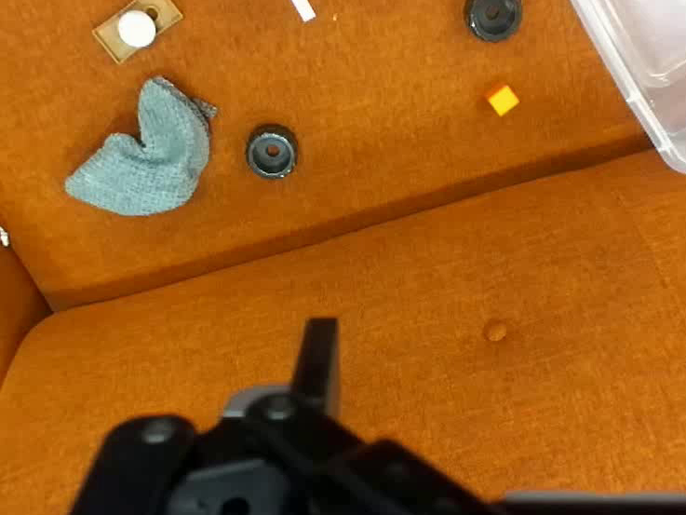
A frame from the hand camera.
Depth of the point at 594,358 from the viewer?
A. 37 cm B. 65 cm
B.
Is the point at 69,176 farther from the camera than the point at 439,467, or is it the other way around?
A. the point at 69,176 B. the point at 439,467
A.
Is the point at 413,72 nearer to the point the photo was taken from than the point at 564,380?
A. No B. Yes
A.
